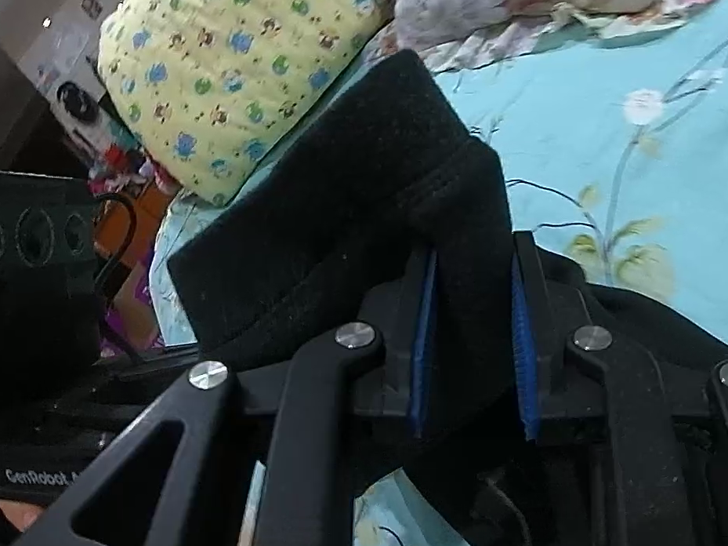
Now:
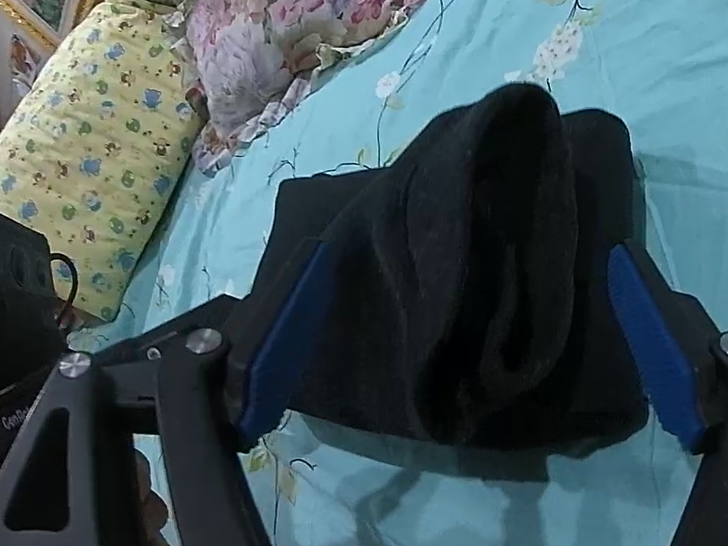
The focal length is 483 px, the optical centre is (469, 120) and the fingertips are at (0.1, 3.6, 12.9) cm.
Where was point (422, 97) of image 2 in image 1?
[691, 160]
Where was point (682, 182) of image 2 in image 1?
out of view
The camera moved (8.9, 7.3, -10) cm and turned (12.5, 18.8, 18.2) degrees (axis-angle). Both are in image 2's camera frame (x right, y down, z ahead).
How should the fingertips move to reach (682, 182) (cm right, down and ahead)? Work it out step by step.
Same point in image 1: out of view, so can't triangulate
Estimated depth ≈ 18.7 cm
Right of the camera ≈ 8.9 cm
Down from the camera ≈ 2.6 cm
From the fingertips = (right, down, depth) - fingertips = (8.9, 2.6, 18.7) - (0.1, 3.6, 12.9) = (8.8, -1.0, 5.8) cm
Is that point where the fingertips would close? no
